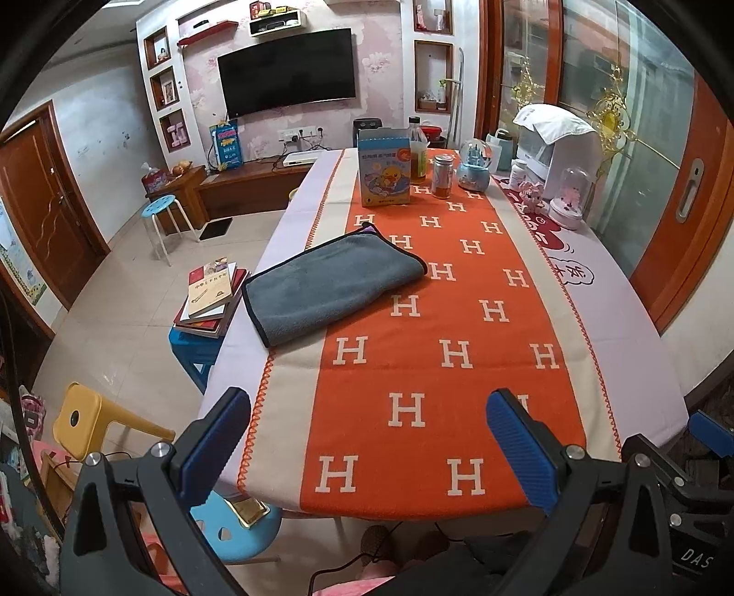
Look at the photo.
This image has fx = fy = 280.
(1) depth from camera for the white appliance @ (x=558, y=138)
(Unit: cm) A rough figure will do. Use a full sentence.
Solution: The distance from the camera to the white appliance @ (x=558, y=138) is 53 cm.
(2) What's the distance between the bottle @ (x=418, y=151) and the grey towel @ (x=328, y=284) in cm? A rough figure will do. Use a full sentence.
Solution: A string stretched from the bottle @ (x=418, y=151) to the grey towel @ (x=328, y=284) would measure 49 cm.
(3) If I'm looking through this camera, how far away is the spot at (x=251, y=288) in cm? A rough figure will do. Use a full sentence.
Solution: Judging by eye, the spot at (x=251, y=288) is 48 cm from the camera.
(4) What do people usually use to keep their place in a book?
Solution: A bookmark.
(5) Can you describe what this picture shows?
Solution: Two dark gripper arms reach over a long table with an orange, H-patterned cloth, a folded grey cloth and a cartoon box on it, in a room with a wall-mounted TV.
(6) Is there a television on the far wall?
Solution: Yes, there is.
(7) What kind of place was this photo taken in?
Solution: It looks like a living or dining area in a home.
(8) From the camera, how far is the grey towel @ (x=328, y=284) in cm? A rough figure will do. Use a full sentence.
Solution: The distance from the camera to the grey towel @ (x=328, y=284) comes out to 47 cm.
